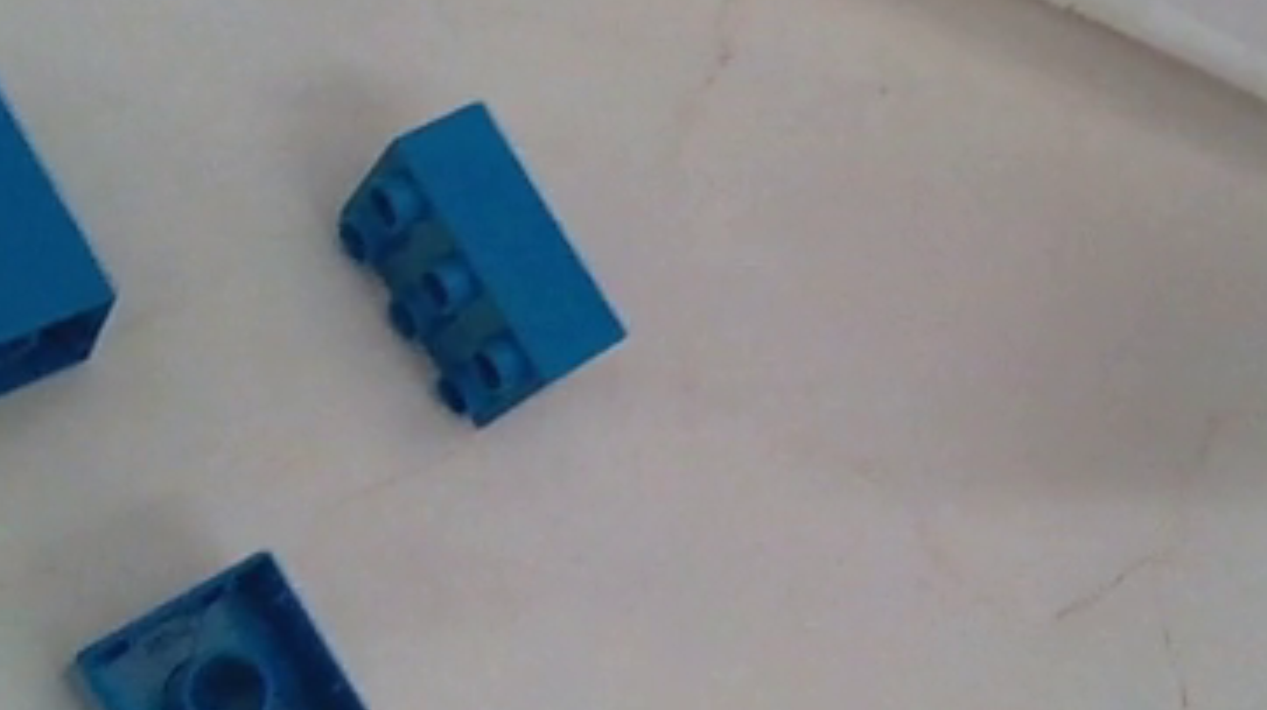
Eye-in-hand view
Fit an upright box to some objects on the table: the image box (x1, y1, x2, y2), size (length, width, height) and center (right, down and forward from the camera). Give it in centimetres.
blue toy brick: [340, 101, 623, 427]; [4.6, 2.6, 3.1]; [-3.0, -1.2, 24.7] cm

